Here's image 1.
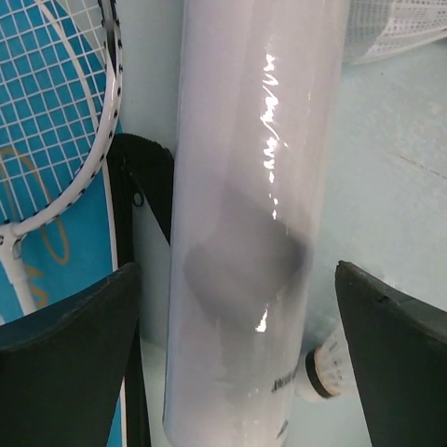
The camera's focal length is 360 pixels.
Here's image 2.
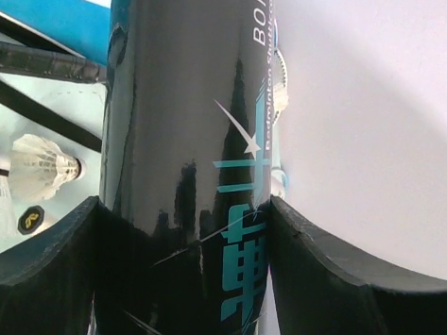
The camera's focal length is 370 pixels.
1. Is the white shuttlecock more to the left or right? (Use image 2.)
left
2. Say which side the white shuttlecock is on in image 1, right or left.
right
